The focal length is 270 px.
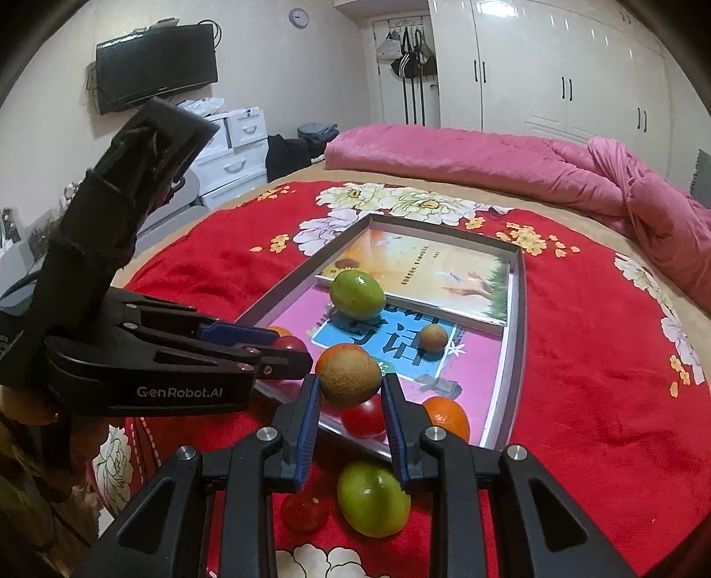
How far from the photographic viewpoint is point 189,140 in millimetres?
66

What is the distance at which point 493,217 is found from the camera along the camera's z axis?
0.406 metres

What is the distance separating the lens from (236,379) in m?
0.093

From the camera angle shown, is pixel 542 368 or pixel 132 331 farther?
pixel 542 368

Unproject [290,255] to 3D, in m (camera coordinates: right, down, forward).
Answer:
(-0.083, -0.073, 0.350)

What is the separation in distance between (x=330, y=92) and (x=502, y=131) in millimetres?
1684

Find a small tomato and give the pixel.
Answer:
(305, 514)

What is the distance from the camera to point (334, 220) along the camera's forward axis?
0.425 m

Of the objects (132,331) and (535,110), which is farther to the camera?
(535,110)

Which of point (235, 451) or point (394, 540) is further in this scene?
point (394, 540)

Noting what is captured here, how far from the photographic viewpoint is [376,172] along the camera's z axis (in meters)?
0.714

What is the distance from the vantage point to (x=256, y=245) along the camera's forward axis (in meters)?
0.380

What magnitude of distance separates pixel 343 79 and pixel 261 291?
3.021 metres

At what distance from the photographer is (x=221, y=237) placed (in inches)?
16.41

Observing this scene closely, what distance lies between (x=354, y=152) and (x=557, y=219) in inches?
23.32

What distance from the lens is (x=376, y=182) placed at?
63.5 cm

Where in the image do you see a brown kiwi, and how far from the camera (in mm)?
(349, 379), 108 mm

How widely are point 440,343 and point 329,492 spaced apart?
0.139 m

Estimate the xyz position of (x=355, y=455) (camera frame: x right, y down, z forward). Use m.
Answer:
(0.002, 0.092, 0.156)
